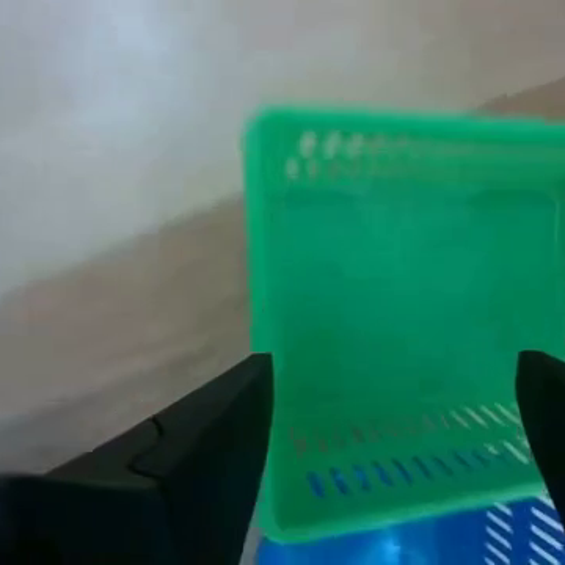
Q: What is the current distance between the fingertips and the bright green basket at [466, 240]?
(A) 11.4 centimeters (B) 6.6 centimeters
A: (A) 11.4 centimeters
Q: how far ahead along the gripper direction is the blue basket at [506, 534]
(A) 8.1 centimeters (B) 11.5 centimeters (C) 4.0 centimeters (D) 5.7 centimeters
A: (A) 8.1 centimeters
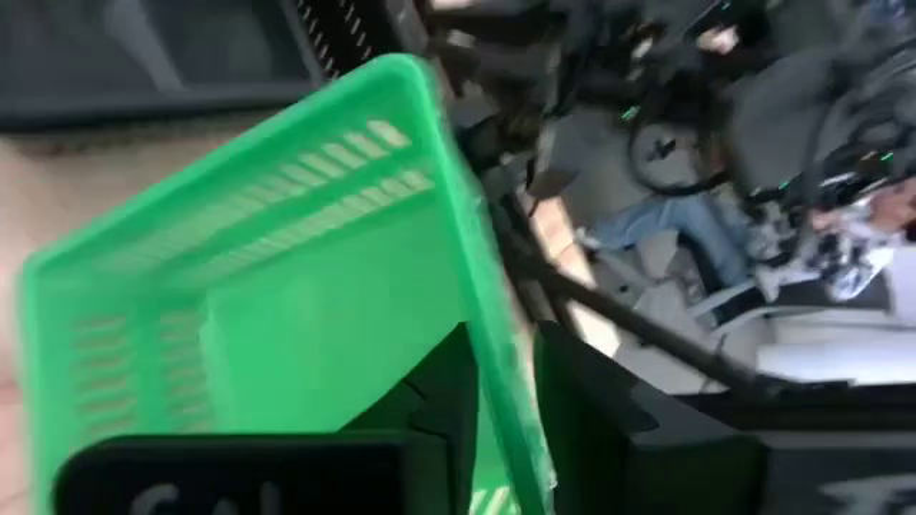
Q: What is the current distance between the fingertips and the green basket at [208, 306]?
(A) 13.2 centimeters (B) 8.0 centimeters
A: (A) 13.2 centimeters
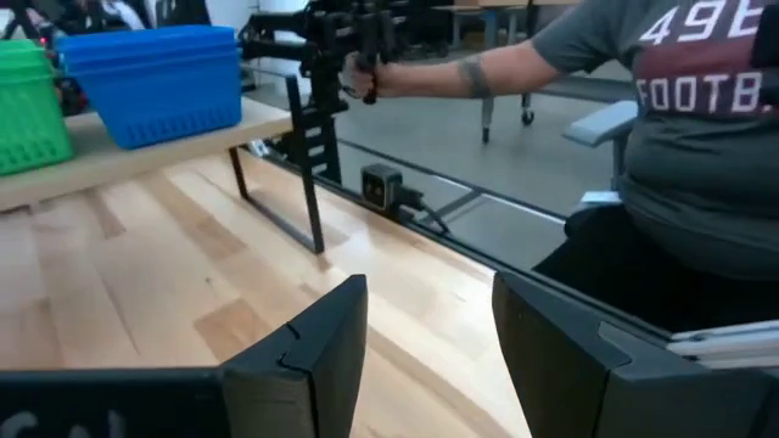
Q: What is the current distance between the fingertips and the bright green basket at [33, 133]?
(A) 52.7 centimeters (B) 30.0 centimeters (C) 17.0 centimeters
A: (B) 30.0 centimeters
